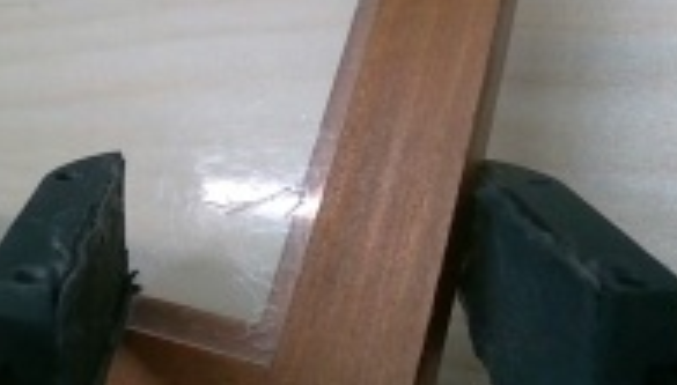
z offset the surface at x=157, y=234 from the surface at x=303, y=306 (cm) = 8.1
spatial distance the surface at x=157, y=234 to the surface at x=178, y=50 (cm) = 4.9
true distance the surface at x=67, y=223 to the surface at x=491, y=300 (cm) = 4.8
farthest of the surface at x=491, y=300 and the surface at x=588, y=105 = surface at x=588, y=105
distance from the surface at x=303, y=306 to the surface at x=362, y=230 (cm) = 1.1
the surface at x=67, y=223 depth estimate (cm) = 7.8
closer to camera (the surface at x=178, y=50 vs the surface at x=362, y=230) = surface at x=362, y=230
